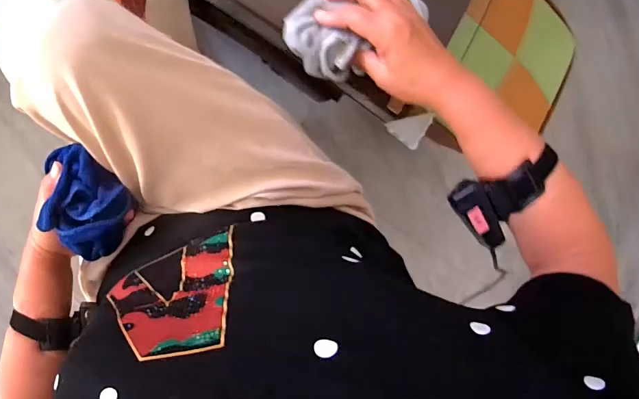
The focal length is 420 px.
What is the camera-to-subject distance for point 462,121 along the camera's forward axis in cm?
35.8

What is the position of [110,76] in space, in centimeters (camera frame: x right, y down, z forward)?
(-15.2, -9.0, 27.3)

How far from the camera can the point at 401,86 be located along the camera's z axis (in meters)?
0.364

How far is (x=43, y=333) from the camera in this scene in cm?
34.9

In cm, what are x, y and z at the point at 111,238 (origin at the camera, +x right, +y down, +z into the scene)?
(-19.8, 4.2, 37.3)

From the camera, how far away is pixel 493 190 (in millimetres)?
375

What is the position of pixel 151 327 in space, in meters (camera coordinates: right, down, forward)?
(-0.102, 0.085, 0.247)

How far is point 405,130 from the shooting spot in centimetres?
46.9

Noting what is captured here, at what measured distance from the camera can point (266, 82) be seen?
86.3 centimetres

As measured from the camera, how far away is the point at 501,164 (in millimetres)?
360

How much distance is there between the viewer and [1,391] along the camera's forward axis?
303mm

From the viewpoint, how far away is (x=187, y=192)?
374mm
